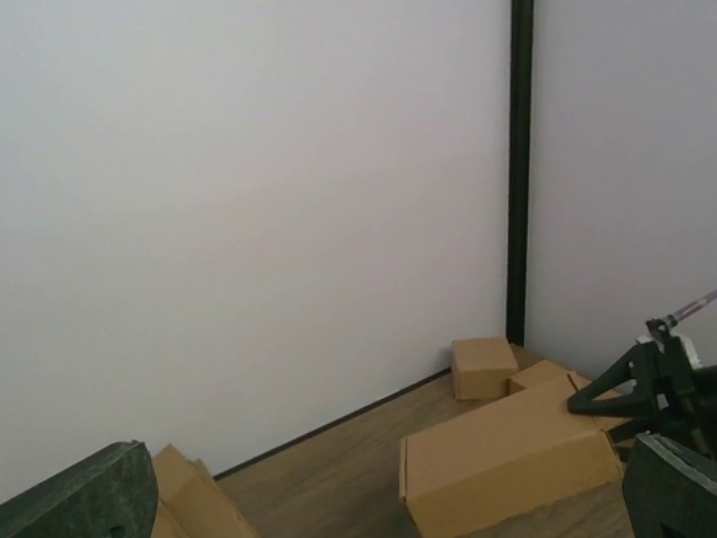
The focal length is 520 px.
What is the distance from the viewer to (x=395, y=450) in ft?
2.538

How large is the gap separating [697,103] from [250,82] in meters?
0.630

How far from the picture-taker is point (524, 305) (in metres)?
1.080

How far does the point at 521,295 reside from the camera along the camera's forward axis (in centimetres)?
106.9

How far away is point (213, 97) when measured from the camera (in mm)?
670

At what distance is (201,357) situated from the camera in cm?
73.4

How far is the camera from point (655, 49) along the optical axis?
745 millimetres

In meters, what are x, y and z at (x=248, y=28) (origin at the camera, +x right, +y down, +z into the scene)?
(-0.141, -0.310, 0.675)

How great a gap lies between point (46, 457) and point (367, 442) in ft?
1.409

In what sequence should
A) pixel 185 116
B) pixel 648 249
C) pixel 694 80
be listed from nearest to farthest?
pixel 185 116 → pixel 694 80 → pixel 648 249

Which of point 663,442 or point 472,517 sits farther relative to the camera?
point 472,517

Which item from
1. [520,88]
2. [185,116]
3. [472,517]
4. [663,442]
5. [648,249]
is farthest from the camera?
[520,88]

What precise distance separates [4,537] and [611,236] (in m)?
0.950

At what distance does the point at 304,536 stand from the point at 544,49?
0.874 metres

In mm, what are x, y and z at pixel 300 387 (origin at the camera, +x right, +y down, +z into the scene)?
(-94, 193, 838)

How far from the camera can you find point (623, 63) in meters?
0.792

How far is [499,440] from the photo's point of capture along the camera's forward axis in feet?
1.448

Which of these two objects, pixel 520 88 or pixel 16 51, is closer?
pixel 16 51

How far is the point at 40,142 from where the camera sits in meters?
0.581

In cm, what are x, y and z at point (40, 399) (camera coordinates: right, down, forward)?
(-38.4, 15.8, 63.2)

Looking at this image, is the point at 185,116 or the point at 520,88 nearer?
the point at 185,116

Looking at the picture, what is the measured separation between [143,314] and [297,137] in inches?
12.56

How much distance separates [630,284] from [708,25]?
1.323 ft
